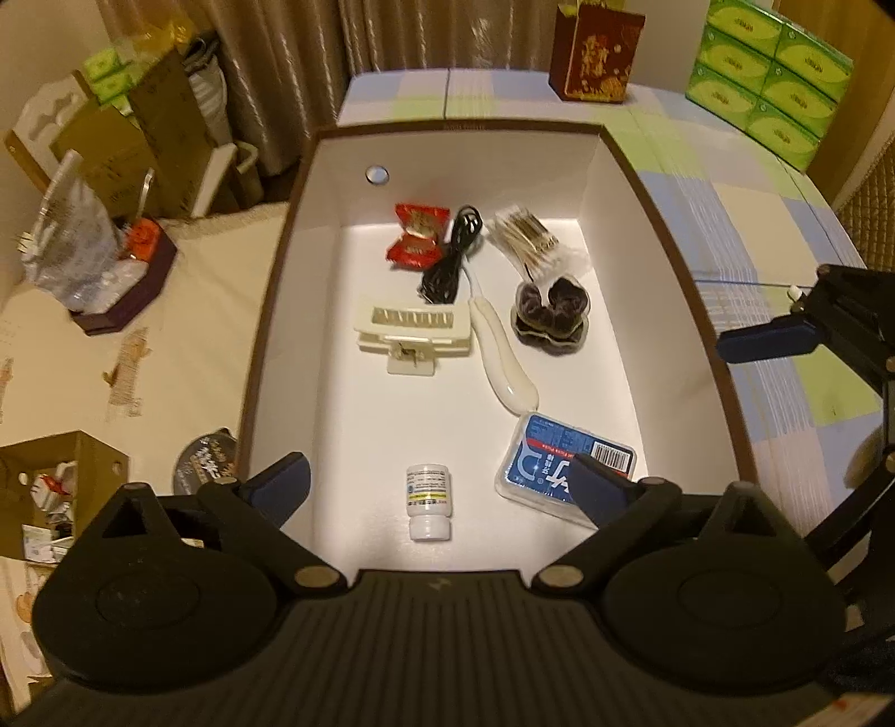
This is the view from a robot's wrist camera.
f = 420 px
Q1. Toward which side of the frame must the brown-rimmed white cardboard container near [648, 382] be moved to get to the little white bottle? Select left or right.
1. left 2. right
A1. 1

Q2. Within the camera frame, is the little white bottle situated up or down from the brown-rimmed white cardboard container near [648, 382]?
1. up 2. down
A2. 2

Q3. Quick check: is the little white bottle narrow enough for fingers that open to 5 cm?
1. Yes 2. No
A3. 1

